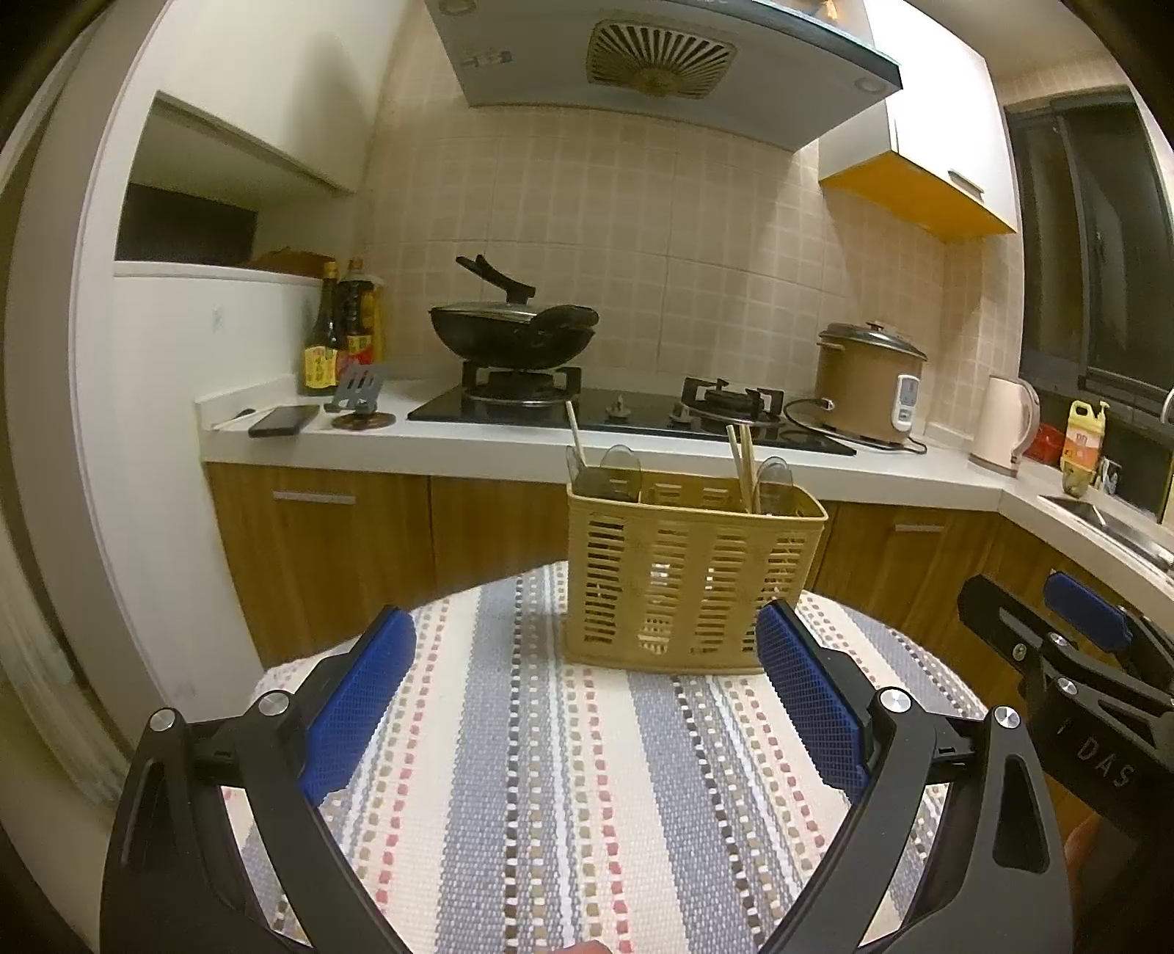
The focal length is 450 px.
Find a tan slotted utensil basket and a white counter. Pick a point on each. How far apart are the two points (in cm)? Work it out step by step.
Tan slotted utensil basket: at (687, 580), depth ≈ 30.8 cm
White counter: at (470, 441), depth ≈ 53.4 cm
Gap in the image plane ≈ 24.4 cm
Depth gap = 53.4 − 30.8 = 22.6 cm
Straight-line distance = √(gap in the image plane² + depth gap²) = √(24.4² + 22.6²) = 33.3 cm
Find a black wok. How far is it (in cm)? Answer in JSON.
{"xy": [514, 331], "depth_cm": 67.5}
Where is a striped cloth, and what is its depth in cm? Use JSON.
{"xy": [544, 771], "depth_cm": 24.5}
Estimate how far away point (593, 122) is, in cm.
87.0
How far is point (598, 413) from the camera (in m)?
0.725
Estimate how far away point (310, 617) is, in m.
0.627
